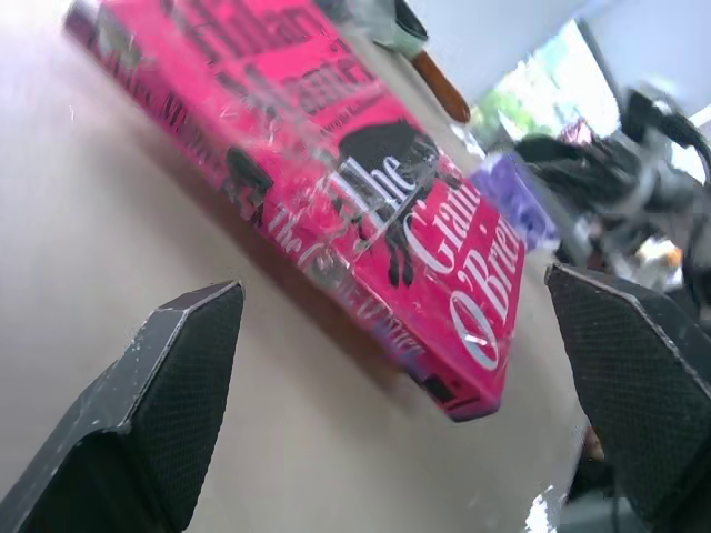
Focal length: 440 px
**Which one is deeper in the image, the surface at (118,374) or the surface at (457,353)?**
the surface at (457,353)

**Looking at this photo, is the surface at (496,262) farther from the camera than the surface at (643,369)? True or false?**
true

**closer to camera: the surface at (426,143) or the surface at (189,470)?**
the surface at (189,470)

**depth from camera for the surface at (616,409)
In inches, please.**
2.9 inches

